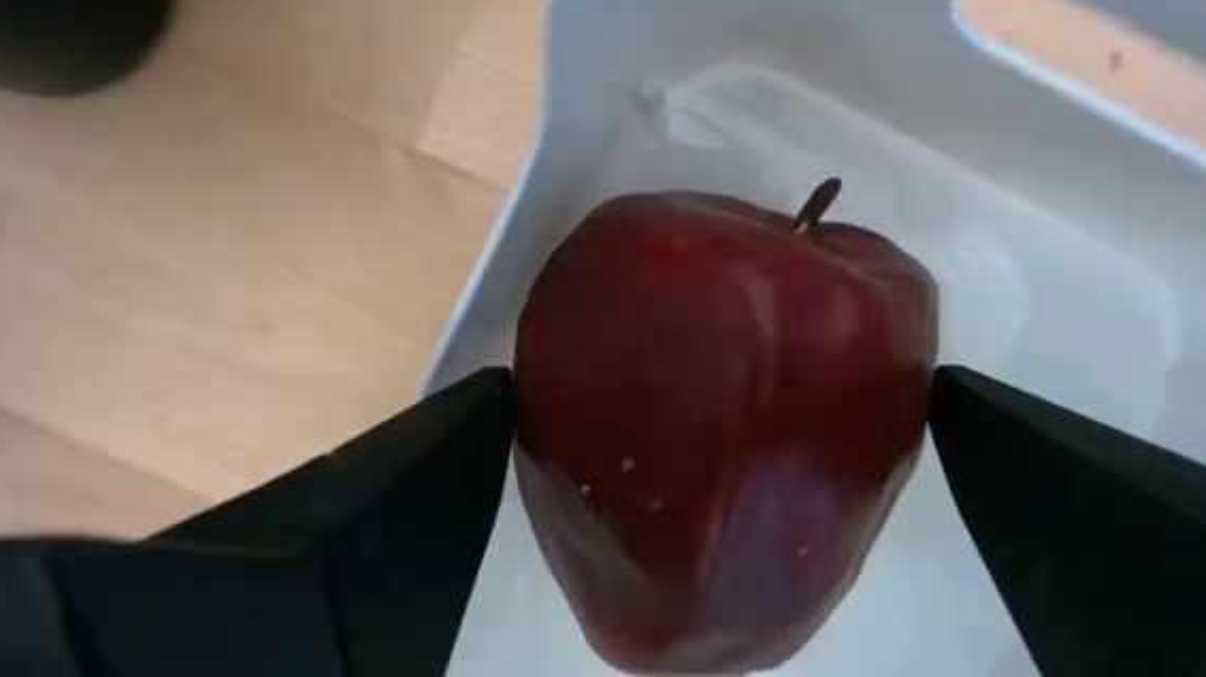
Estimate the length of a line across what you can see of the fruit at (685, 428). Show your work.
Real span ≈ 5.9 cm
Edges: (518, 433), (922, 423)
Apparent span = √((922 − 518)² + (433 − 423)²) = 404 px
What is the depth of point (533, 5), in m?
0.14
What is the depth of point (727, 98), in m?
0.14
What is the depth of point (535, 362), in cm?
9.9
